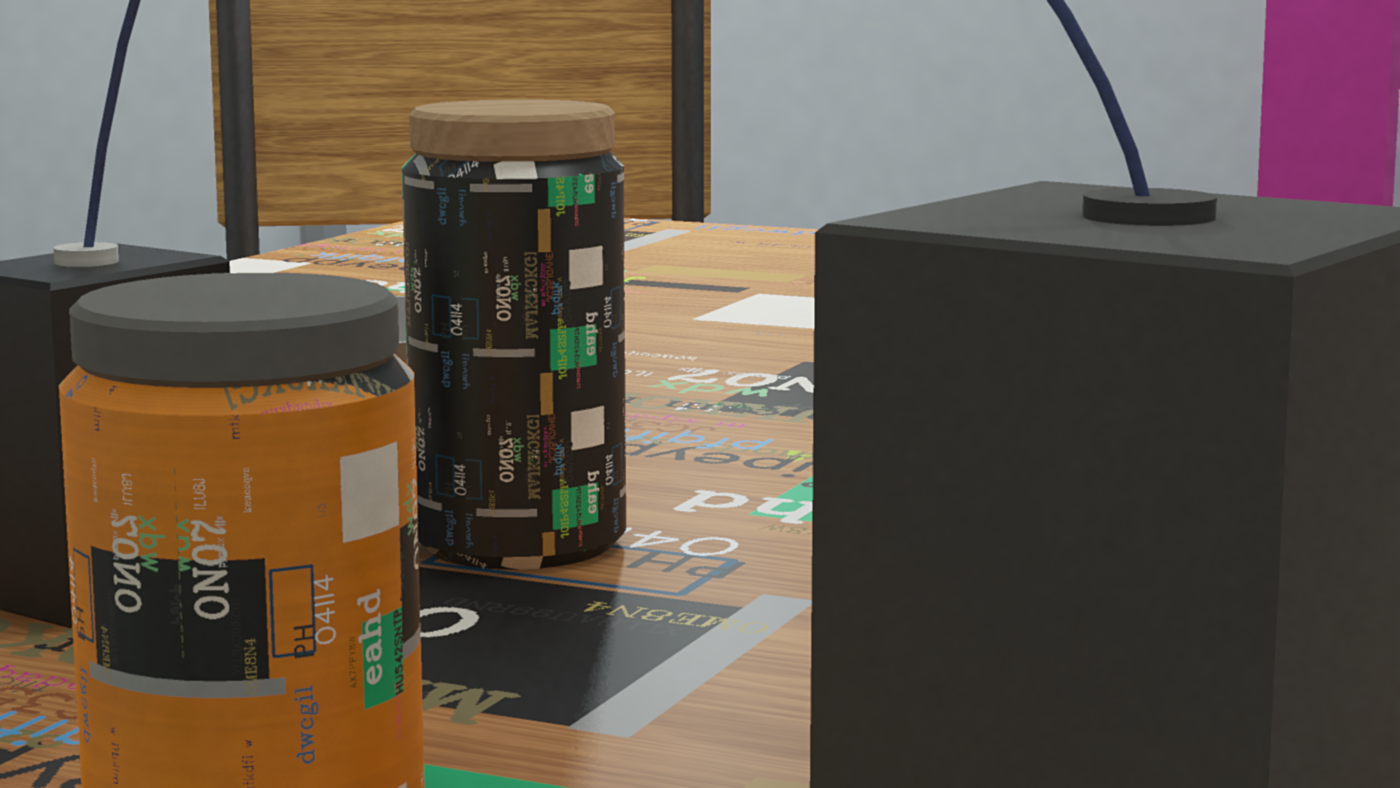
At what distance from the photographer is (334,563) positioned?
0.540 metres

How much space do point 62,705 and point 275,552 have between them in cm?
17.0

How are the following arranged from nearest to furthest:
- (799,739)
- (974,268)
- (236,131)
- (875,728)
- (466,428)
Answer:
(974,268) → (875,728) → (799,739) → (466,428) → (236,131)

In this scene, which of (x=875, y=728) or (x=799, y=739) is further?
(x=799, y=739)

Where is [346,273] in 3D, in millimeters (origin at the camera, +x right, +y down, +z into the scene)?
(-216, -74, 1454)

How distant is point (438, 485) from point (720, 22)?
2.782 metres

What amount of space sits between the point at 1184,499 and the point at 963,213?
0.095 m

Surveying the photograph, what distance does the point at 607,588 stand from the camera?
78.4cm

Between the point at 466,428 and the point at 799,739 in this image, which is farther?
the point at 466,428

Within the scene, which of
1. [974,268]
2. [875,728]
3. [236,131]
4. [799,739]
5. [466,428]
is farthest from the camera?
[236,131]

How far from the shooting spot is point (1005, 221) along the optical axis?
1.757ft

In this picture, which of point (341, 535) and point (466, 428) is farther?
point (466, 428)

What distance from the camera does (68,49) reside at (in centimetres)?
340.8

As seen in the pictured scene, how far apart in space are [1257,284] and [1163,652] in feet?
0.267

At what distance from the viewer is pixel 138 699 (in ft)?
1.776

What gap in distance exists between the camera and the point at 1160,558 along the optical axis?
49.6 cm

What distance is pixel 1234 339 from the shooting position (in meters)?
0.478

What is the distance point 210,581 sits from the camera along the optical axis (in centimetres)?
53.1

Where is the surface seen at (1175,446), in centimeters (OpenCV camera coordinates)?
(9.8, 1.1, 49.0)

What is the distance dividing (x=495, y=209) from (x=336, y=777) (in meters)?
0.271

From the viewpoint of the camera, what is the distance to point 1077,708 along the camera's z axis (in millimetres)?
514

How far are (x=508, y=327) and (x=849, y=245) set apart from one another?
0.273 meters

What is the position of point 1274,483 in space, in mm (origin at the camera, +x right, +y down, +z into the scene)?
(115, 18, 478)
